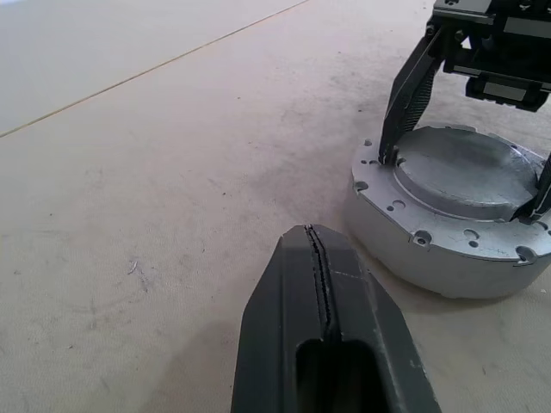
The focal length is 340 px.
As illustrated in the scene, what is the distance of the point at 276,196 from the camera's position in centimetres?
18.8

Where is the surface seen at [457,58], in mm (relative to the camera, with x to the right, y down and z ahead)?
(94, -78, 173)

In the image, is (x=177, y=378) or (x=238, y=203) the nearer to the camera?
(x=177, y=378)

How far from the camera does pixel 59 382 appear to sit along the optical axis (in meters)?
0.12

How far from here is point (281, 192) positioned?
0.19 m

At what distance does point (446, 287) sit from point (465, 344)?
0.02m

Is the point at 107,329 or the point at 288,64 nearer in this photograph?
the point at 107,329

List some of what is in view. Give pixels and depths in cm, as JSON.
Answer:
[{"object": "motor housing", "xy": [439, 244], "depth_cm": 12.8}]

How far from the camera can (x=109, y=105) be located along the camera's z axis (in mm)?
260

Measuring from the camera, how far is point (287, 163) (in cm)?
20.8

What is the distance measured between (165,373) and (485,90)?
0.20 metres

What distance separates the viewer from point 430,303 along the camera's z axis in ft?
0.47

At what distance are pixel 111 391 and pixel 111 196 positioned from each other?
0.11m

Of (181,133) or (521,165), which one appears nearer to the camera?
(521,165)

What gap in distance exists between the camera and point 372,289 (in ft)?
0.21

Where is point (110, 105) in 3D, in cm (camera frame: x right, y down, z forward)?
(-12.7, -8.0, 26.0)

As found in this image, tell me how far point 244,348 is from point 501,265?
0.11 meters

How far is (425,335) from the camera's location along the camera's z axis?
13.3cm
